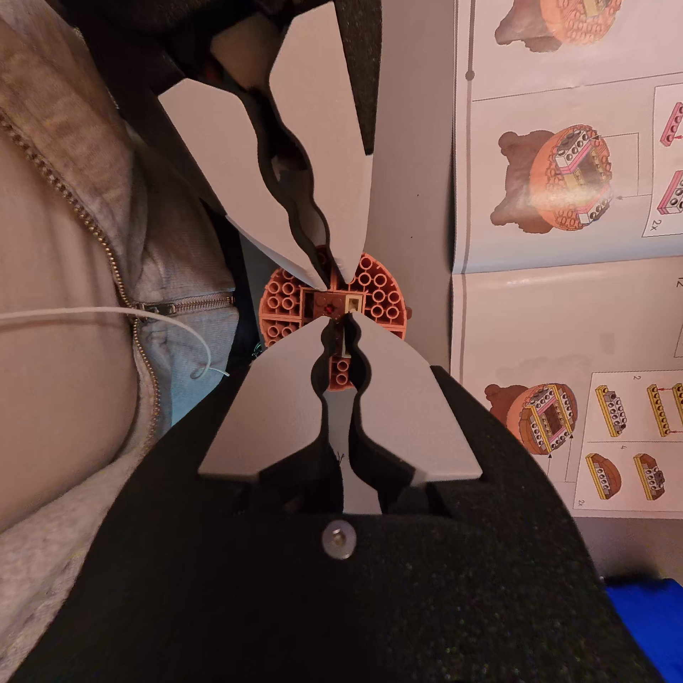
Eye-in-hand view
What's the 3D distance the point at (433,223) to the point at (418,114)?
approximately 6 centimetres
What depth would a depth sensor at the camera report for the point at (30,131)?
approximately 9 centimetres
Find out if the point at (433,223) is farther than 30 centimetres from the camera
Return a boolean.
false
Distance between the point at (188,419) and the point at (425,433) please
approximately 6 centimetres
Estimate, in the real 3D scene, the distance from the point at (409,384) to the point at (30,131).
approximately 14 centimetres
